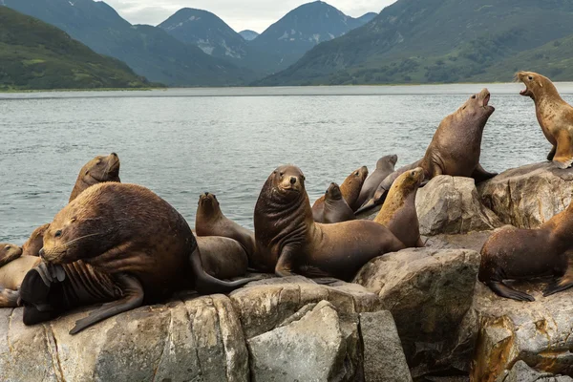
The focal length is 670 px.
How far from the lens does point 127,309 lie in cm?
540

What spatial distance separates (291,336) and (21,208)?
15609 millimetres

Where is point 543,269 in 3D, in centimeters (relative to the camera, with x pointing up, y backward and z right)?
(-85, -723, 278)

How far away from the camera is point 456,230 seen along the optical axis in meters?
9.41

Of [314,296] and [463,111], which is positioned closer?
[314,296]

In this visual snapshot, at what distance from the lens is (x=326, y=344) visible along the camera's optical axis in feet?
17.3

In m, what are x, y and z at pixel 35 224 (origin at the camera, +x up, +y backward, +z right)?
(-0.84, -16.69, -6.24)

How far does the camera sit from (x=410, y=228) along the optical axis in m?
8.14

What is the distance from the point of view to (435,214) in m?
9.44

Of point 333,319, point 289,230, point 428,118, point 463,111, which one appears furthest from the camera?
point 428,118

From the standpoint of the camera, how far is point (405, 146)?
104 ft

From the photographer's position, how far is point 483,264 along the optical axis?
7.27 metres

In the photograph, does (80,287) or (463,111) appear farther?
(463,111)

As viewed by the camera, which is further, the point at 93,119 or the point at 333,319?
the point at 93,119

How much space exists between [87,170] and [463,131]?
6.22 m

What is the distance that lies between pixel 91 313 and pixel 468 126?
25.7ft

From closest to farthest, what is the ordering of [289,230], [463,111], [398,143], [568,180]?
[289,230] < [568,180] < [463,111] < [398,143]

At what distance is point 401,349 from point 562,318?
170 cm

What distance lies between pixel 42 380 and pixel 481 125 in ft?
27.9

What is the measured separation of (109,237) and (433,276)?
2975mm

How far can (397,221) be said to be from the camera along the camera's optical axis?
820 centimetres

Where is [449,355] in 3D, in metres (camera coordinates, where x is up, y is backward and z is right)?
(-1.62, -6.57, 1.60)

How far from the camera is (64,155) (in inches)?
1236
